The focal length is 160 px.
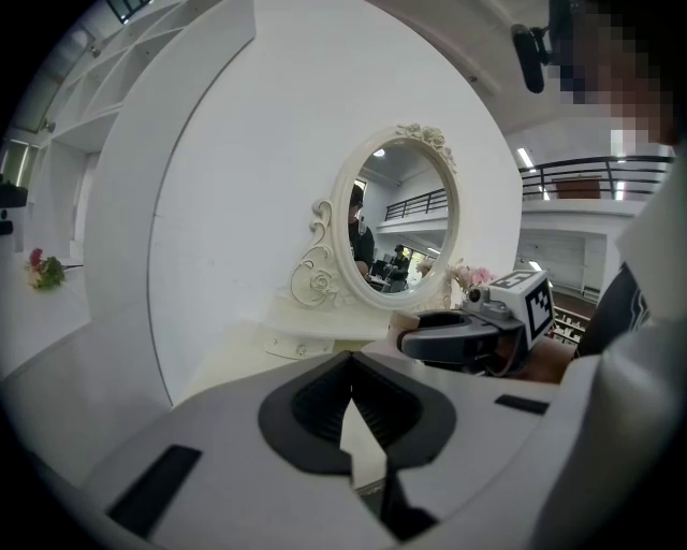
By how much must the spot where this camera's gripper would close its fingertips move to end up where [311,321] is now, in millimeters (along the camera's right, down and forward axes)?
(-105, 87, 346)

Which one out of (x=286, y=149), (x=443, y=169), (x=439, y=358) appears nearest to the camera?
(x=439, y=358)

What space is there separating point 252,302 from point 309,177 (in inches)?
16.49

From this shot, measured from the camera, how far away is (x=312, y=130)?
401 mm

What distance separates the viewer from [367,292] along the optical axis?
1.667 ft

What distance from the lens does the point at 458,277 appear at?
53.3cm

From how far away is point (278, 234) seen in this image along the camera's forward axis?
452 mm

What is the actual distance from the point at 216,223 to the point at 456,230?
2.819ft

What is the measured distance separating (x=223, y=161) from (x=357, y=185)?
42.1cm

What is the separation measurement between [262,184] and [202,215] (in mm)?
208

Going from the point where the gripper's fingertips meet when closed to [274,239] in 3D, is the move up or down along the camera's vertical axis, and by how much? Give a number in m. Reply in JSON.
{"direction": "up", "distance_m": 0.156}

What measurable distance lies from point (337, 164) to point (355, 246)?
0.858 feet

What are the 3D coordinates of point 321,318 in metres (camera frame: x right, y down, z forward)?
(-0.072, 0.137, 0.480)

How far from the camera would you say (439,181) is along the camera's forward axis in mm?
565

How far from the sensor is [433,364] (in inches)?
5.47

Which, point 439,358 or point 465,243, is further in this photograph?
point 465,243

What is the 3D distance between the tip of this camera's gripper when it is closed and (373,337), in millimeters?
395

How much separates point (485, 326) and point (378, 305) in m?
0.398

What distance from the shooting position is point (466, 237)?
0.595m

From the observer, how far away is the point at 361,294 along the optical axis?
1.653ft

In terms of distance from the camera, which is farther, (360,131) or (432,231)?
(432,231)

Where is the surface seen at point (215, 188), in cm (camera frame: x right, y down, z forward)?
(-38.7, -25.4, 37.3)

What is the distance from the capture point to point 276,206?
43.4 cm

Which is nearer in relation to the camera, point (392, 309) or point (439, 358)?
point (439, 358)

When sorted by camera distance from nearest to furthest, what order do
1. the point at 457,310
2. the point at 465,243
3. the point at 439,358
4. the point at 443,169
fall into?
the point at 439,358 → the point at 457,310 → the point at 443,169 → the point at 465,243

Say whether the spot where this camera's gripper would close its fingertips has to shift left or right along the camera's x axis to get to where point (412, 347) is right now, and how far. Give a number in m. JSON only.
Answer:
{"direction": "right", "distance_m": 0.055}

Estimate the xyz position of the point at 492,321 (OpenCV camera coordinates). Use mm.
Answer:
(156, 51, 134)
